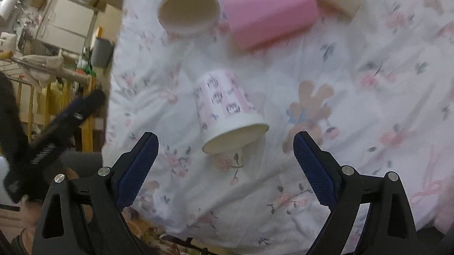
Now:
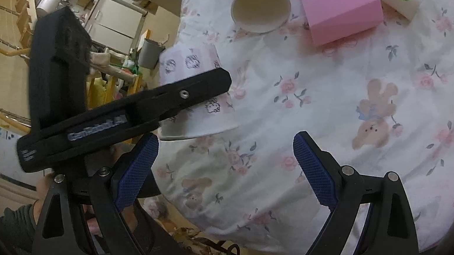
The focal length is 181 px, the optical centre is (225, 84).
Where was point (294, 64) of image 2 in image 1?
[222, 67]
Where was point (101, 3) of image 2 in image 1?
[53, 3]
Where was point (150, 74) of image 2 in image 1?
[103, 73]
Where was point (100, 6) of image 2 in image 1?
[53, 5]
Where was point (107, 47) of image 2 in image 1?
[61, 49]
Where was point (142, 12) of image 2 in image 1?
[94, 9]
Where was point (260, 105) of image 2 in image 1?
[191, 110]
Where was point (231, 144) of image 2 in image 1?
[169, 148]
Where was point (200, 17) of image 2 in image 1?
[137, 19]
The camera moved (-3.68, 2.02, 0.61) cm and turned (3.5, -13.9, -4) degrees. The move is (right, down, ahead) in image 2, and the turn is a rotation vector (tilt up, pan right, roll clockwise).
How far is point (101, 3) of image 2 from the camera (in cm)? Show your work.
In image 1: (53, 3)
Lens distortion: too large to triangulate
Estimated depth ≈ 196.8 cm
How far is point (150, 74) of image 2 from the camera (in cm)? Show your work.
In image 1: (103, 73)
Lens distortion: too large to triangulate
Estimated depth ≈ 167.6 cm
